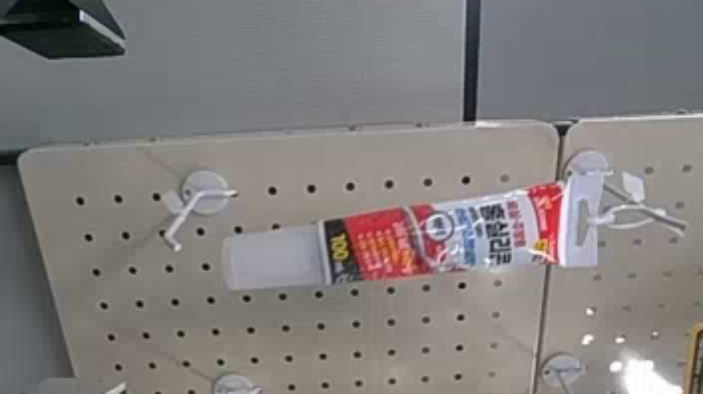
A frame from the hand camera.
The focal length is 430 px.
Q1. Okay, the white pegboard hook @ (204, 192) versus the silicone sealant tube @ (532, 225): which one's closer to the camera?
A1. the silicone sealant tube

